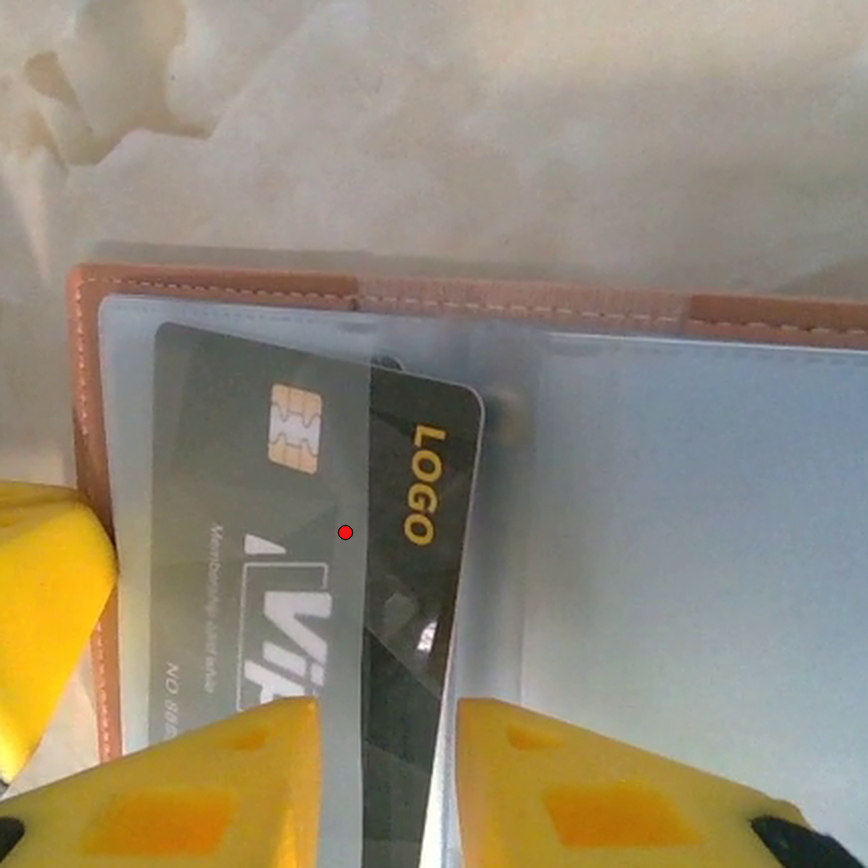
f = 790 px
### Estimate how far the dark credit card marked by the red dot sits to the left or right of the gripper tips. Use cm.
left 0.6 centimeters

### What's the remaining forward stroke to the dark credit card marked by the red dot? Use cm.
2.1 centimeters

